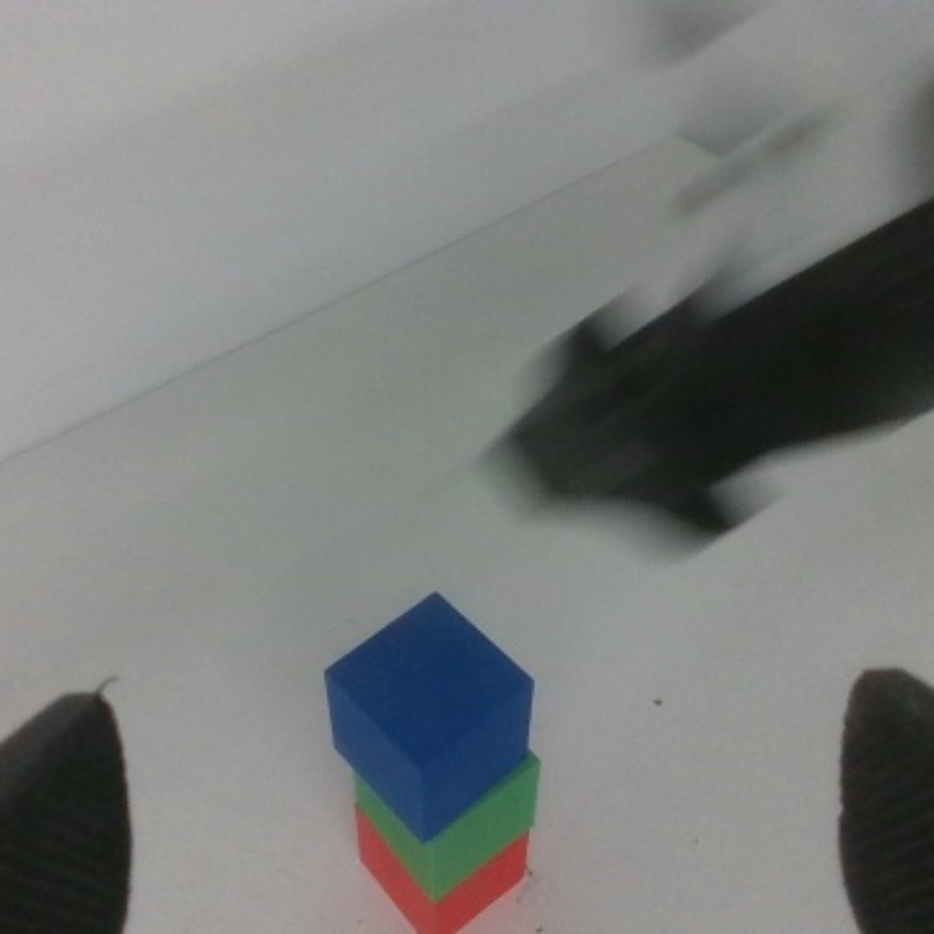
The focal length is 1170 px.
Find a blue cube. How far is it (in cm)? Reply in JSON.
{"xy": [426, 688], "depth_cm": 39.8}
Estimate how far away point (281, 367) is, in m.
0.737
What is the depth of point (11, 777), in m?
0.097
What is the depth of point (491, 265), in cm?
80.0
